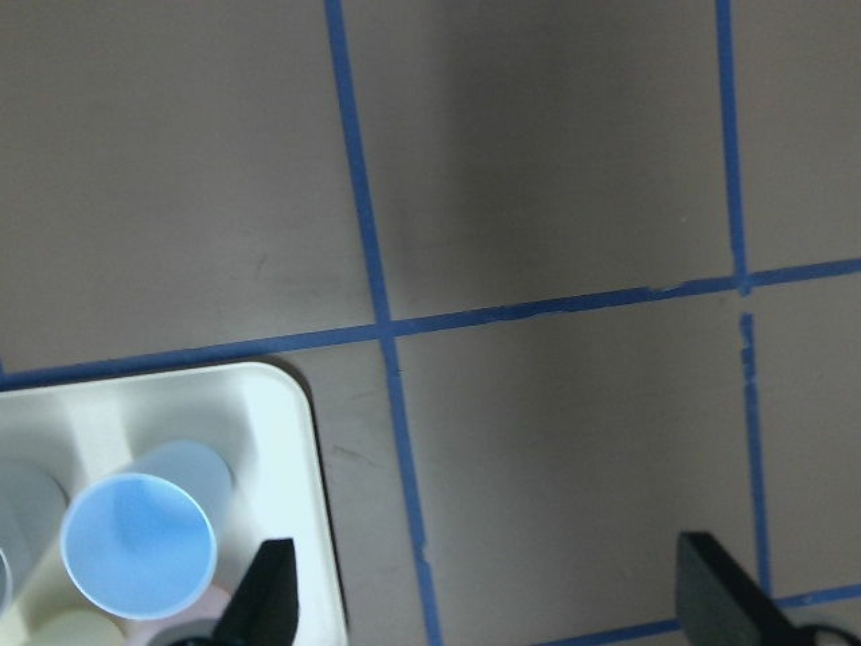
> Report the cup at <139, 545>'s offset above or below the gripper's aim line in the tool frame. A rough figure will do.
4 inches down
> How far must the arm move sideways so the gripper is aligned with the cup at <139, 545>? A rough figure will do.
7 inches to the left
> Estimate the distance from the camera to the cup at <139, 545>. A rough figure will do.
14 inches
